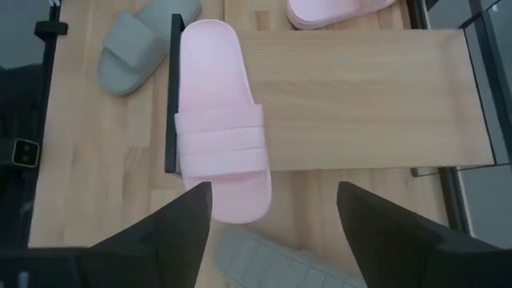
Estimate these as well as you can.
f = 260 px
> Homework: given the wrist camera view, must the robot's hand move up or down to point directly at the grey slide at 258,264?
Go down.
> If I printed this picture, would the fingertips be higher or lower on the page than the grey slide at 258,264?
The fingertips are higher in the picture.
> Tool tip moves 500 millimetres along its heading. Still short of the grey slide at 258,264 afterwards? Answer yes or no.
No
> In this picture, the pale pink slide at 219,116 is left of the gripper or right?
Should be left.
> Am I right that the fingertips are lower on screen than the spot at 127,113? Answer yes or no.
Yes.
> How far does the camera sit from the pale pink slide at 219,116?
The pale pink slide at 219,116 sits about 267 millimetres away.
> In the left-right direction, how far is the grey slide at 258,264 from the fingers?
Roughly 4 millimetres left.
